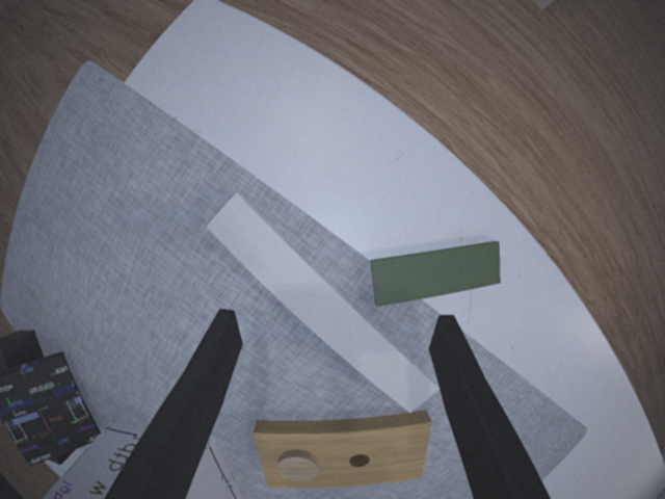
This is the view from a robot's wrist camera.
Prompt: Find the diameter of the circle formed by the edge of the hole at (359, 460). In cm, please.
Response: 1.3

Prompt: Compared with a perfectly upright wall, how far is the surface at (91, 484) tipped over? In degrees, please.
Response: 0

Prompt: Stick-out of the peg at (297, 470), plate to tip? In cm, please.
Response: 0.7

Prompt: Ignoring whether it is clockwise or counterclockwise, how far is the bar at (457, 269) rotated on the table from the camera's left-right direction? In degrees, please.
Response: 8

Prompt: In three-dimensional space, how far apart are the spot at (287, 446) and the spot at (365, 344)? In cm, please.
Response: 8.2

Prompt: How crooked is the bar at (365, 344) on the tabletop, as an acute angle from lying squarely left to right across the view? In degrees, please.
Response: 45

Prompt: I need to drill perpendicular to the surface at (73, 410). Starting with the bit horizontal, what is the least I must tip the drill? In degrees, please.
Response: 41

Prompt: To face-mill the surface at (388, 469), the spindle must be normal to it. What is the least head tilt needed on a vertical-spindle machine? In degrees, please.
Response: 0

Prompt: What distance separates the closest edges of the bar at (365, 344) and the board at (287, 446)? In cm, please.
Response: 0.7

